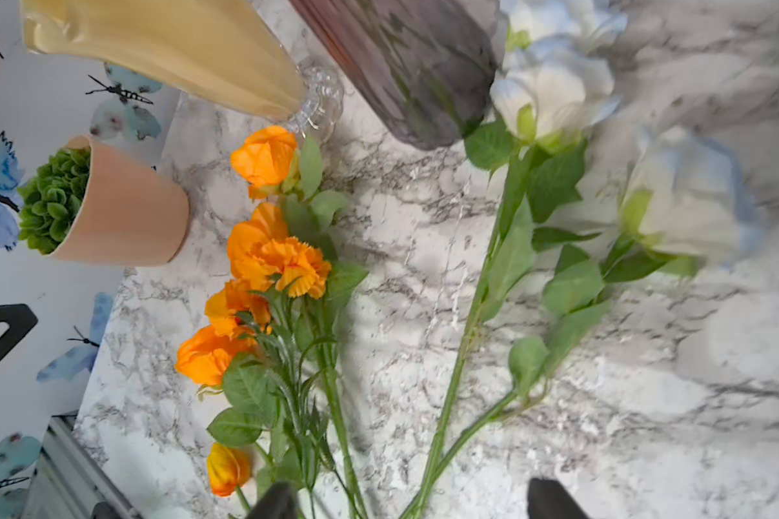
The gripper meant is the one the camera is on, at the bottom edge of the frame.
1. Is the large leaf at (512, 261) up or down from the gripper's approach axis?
Move down.
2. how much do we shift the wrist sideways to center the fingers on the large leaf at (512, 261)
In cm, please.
Just about 6.4 cm to the right.
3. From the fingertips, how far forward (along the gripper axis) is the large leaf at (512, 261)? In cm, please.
16.9 cm more.
